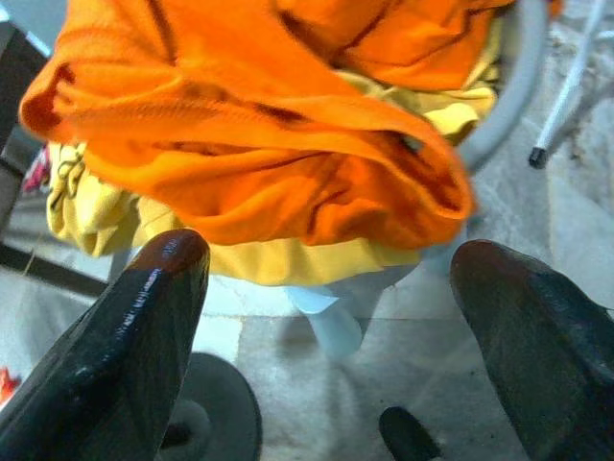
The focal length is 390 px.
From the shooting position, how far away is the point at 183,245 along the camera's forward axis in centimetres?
9.0

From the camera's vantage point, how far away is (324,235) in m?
0.182

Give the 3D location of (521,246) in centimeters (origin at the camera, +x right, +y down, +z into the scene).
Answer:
(41.6, 2.6, 76.8)

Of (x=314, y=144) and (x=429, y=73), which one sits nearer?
(x=314, y=144)

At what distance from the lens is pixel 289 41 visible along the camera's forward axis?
0.185 m

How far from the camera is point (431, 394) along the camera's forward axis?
0.697 m

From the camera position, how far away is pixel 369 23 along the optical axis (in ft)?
0.816

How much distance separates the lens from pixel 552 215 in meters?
0.779

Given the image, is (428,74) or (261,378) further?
(261,378)

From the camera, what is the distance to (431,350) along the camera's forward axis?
0.724 metres

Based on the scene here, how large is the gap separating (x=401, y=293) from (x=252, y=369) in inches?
13.13

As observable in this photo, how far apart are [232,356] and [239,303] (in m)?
0.111

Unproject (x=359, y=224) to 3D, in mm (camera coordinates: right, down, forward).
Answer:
(22, -4, 179)

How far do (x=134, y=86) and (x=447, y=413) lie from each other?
2.325ft

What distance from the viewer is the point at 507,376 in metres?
0.079

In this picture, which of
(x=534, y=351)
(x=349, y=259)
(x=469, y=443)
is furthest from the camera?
(x=469, y=443)

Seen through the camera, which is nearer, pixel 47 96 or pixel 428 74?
pixel 47 96

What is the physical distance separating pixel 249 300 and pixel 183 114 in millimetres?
707

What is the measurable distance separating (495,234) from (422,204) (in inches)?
27.73

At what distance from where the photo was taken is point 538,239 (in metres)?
0.767

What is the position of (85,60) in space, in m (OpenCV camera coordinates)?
(-0.104, -0.080, 0.178)

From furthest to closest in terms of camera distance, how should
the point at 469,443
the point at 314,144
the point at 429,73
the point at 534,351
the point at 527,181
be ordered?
the point at 527,181 → the point at 469,443 → the point at 429,73 → the point at 314,144 → the point at 534,351

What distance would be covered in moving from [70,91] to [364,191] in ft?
0.466
